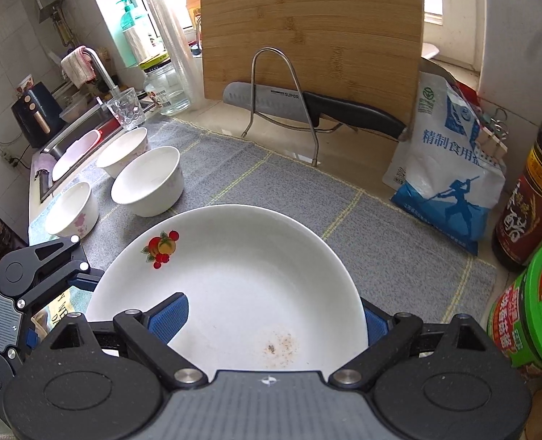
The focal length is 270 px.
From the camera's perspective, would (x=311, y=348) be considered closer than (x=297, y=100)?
Yes

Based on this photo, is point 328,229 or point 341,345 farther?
point 328,229

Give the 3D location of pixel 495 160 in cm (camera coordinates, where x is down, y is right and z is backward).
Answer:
(-6.1, 21.6, -18.9)

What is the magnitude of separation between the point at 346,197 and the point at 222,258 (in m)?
0.181

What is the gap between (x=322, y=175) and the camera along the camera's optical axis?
1.066ft

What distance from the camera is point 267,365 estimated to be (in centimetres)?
13.0

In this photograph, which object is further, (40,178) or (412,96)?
(40,178)

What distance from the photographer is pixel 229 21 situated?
0.328m

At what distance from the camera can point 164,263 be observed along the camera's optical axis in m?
0.165

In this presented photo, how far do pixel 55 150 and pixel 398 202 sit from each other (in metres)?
1.291

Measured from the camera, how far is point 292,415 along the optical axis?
43 millimetres

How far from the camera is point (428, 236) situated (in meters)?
0.239

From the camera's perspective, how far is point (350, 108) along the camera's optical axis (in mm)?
269

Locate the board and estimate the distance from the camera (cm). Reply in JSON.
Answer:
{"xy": [313, 42], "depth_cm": 27.2}

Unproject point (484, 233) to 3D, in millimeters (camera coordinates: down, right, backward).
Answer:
(11, 229, -222)

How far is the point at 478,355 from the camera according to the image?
5.1 cm

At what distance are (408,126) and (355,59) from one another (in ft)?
0.310

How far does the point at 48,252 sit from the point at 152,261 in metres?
0.101

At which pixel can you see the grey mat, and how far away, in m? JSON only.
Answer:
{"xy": [241, 175], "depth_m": 0.361}
